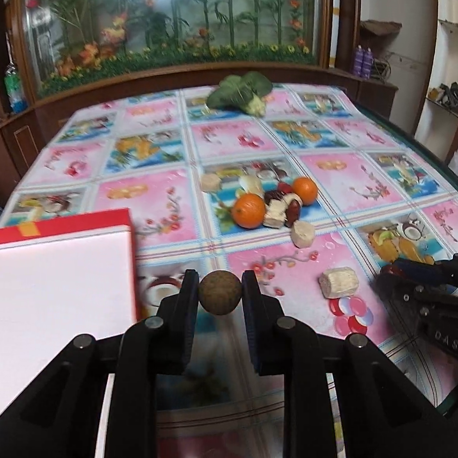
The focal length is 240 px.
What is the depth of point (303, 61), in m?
1.205
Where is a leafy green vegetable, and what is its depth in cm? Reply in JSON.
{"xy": [242, 93], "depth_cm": 43.9}
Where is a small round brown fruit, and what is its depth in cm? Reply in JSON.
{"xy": [220, 293], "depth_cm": 10.9}
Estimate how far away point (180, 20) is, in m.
0.971
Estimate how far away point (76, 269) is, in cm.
19.2
